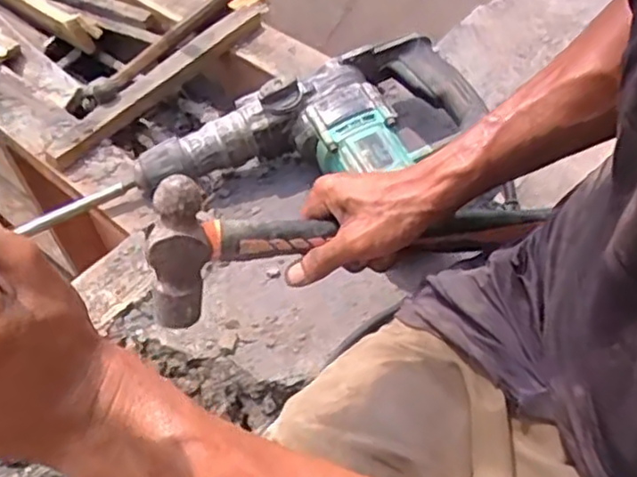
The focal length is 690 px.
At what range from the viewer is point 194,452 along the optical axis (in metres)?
0.28

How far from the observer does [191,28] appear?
2.925 feet

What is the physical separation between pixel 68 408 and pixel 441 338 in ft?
0.89

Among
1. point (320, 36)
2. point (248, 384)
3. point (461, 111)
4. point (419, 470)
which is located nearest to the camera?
point (419, 470)

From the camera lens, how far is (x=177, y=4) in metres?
0.97

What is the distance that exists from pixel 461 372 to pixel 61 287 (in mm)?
273

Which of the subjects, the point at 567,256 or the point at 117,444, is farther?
the point at 567,256

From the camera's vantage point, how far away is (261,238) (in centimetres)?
51.6

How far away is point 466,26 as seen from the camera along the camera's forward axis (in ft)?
2.94

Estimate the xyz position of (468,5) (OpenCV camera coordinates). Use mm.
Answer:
(283, -440, 1306)

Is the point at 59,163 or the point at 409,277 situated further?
the point at 59,163

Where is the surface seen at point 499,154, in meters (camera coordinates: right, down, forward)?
(0.129, -0.060, 0.493)

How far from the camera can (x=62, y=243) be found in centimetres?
95.9

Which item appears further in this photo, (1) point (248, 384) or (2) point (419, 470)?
(1) point (248, 384)

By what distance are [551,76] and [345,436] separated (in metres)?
0.29

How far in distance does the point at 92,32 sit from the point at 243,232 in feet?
1.78

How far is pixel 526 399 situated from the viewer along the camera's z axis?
42.6 centimetres

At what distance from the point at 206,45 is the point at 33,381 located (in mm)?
673

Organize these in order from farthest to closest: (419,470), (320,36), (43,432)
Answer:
(320,36) > (419,470) > (43,432)

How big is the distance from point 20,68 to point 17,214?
1.329 ft

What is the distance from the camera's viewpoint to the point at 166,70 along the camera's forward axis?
84.1cm

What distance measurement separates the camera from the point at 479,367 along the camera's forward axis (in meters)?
0.45

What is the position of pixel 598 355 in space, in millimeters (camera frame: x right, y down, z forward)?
(148, 62, 365)
